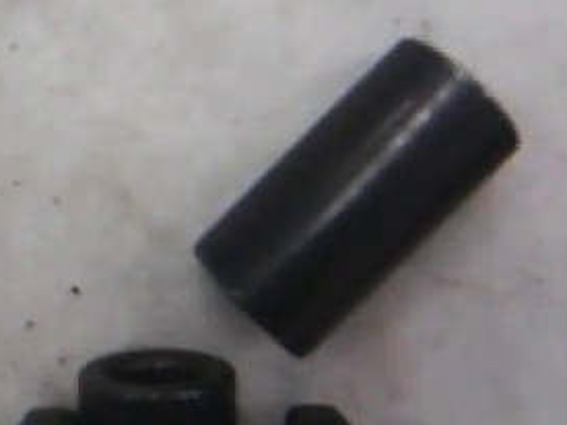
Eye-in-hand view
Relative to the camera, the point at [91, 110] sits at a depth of twelve centimetres.
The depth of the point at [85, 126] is twelve centimetres.
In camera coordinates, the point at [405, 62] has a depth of eleven centimetres.
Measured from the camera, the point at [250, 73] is twelve centimetres away.
